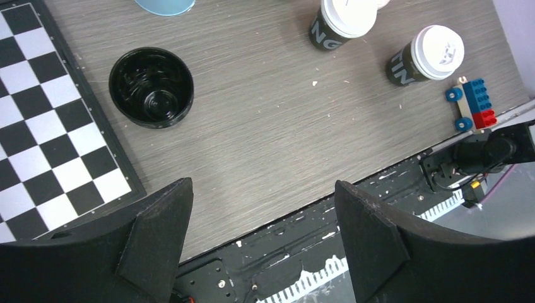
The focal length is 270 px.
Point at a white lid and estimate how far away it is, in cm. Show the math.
Position in the image: (350, 15)
Endpoints: (324, 19), (375, 19)
Apparent size = 375 - 324 = 51 px
Actual size: about 8.0 cm
Distance = focal length * actual size / apparent size = 270 * 8.0 / 51 = 42.4 cm
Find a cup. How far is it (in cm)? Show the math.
Position in the image: (428, 60)
Endpoints: (410, 42), (443, 79)
Apparent size = sqrt((443 - 410)^2 + (79 - 42)^2) = 50 px
Actual size: about 8.1 cm
Distance = focal length * actual size / apparent size = 270 * 8.1 / 50 = 43.7 cm
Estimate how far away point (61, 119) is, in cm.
35.8
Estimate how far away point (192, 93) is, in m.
0.314
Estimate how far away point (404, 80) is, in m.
0.494
